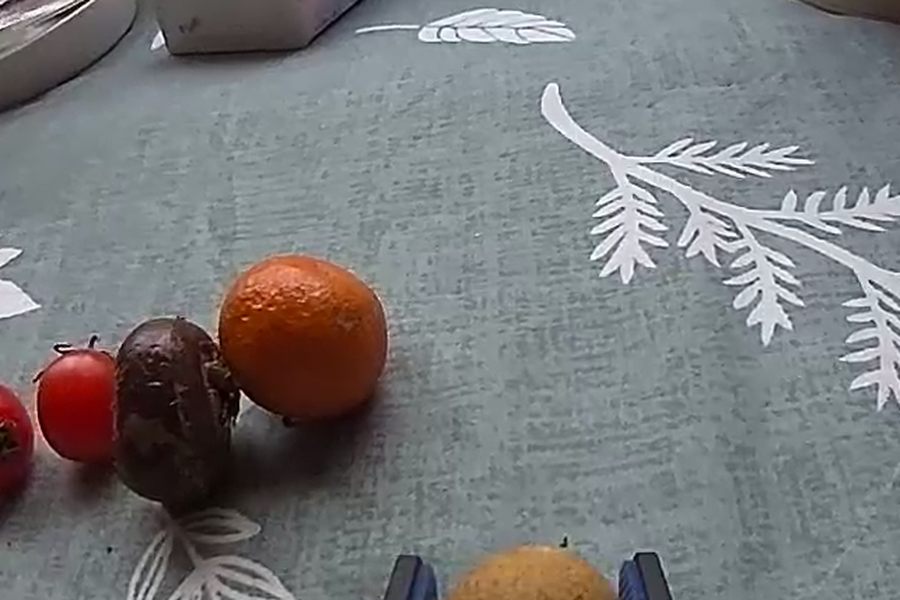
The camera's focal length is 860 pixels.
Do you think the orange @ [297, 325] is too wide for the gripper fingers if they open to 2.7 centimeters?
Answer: Yep
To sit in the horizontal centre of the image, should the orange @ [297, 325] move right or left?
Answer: Right
